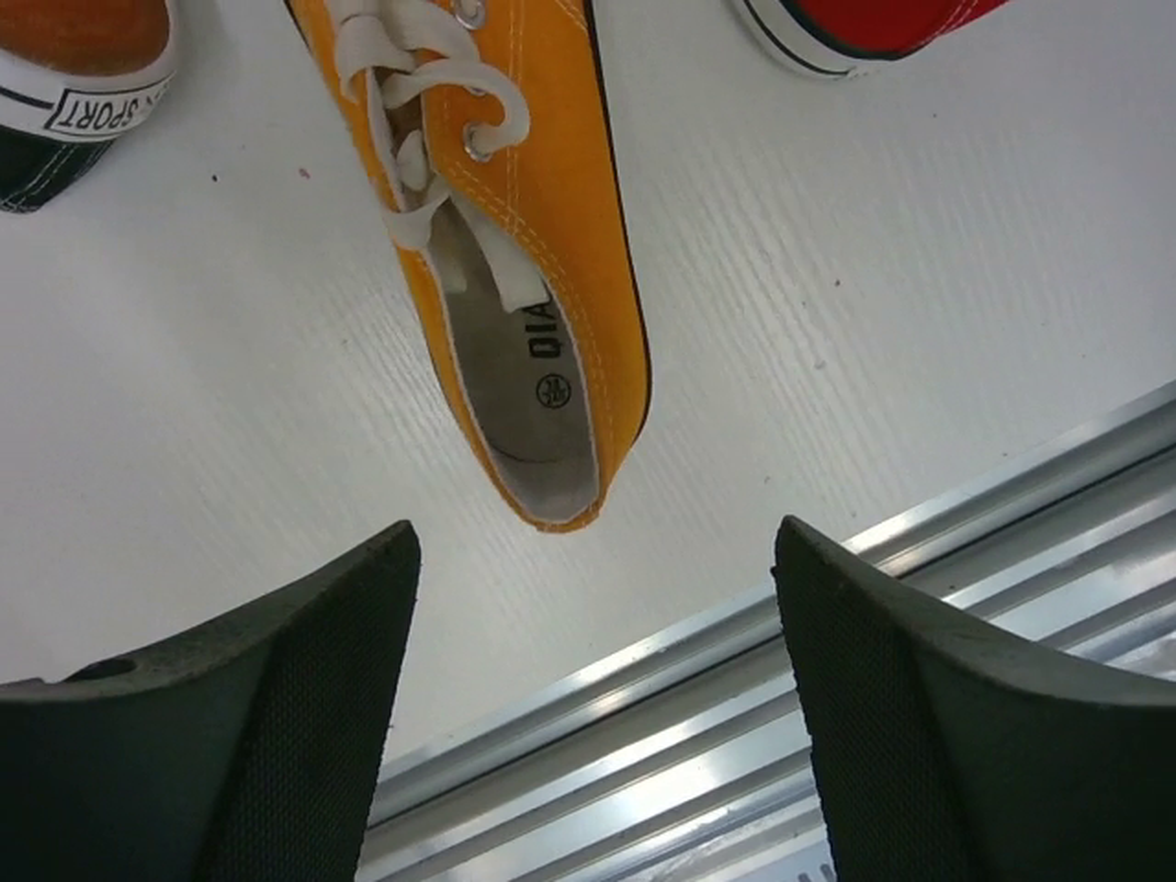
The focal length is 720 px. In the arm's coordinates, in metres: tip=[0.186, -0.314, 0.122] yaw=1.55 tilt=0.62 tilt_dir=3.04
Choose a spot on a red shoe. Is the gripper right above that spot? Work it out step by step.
Red shoe: at (822, 37)
Going straight down, the gripper lands at: (577, 432)
Error right in the picture ≈ 0.068 m
Error up in the picture ≈ 0.113 m
Picture right, in the arm's axes = (cos(yaw), sin(yaw)) = (cos(1.55), sin(1.55)) = (0.021, 1.000)
Picture up, in the arm's axes = (-sin(yaw), cos(yaw)) = (-1.000, 0.021)
Move = error right × picture right + error up × picture up = 0.068 × (0.021, 1.000) + 0.113 × (-1.000, 0.021) = (-0.112, 0.070) m
Target = tip + move = (0.186, -0.314) + (-0.112, 0.070) = (0.074, -0.244) m
Length of the move = √((-0.112)² + 0.070²) = 0.132 m
Lined up (within 0.02 m)? 0.132 ≥ 0.02, so no
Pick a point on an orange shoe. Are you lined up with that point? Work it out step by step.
Orange shoe: at (471, 100)
Going straight down, the gripper lands at: (577, 432)
Error right in the picture ≈ -0.026 m
Error up in the picture ≈ 0.091 m
Picture right, in the arm's axes = (cos(yaw), sin(yaw)) = (cos(1.55), sin(1.55)) = (0.021, 1.000)
Picture up, in the arm's axes = (-sin(yaw), cos(yaw)) = (-1.000, 0.021)
Move = error right × picture right + error up × picture up = -0.026 × (0.021, 1.000) + 0.091 × (-1.000, 0.021) = (-0.092, -0.024) m
Target = tip + move = (0.186, -0.314) + (-0.092, -0.024) = (0.094, -0.338) m
Length of the move = √((-0.092)² + (-0.024)²) = 0.095 m
Lined up (within 0.02 m)? 0.095 ≥ 0.02, so no
